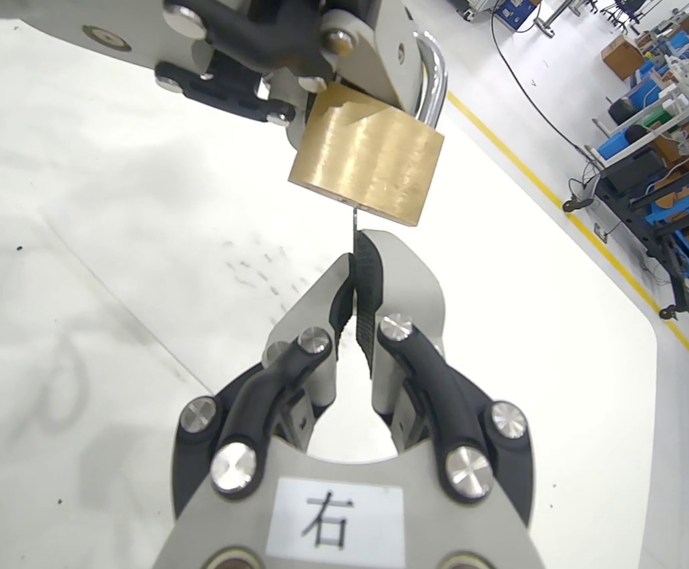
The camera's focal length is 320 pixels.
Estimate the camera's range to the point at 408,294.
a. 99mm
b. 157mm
a
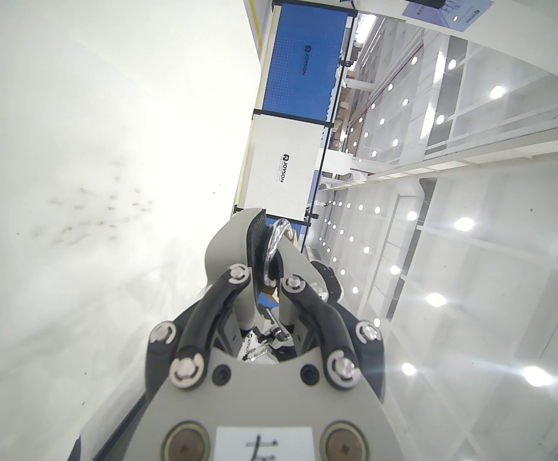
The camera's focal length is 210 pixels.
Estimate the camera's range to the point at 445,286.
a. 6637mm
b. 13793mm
a
